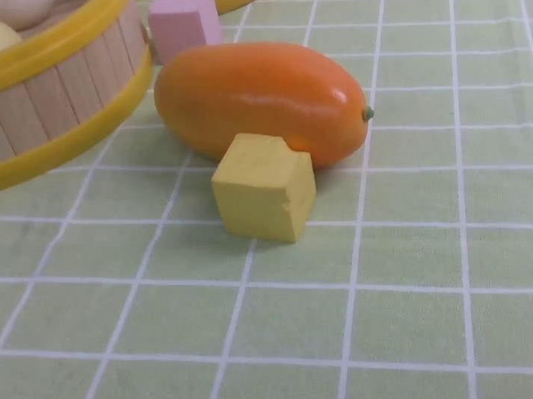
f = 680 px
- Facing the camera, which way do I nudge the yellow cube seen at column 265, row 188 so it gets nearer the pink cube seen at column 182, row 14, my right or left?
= right
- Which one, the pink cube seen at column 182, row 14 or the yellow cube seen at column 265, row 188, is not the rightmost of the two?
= the pink cube
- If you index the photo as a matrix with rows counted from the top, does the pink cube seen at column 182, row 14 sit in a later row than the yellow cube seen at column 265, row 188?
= no
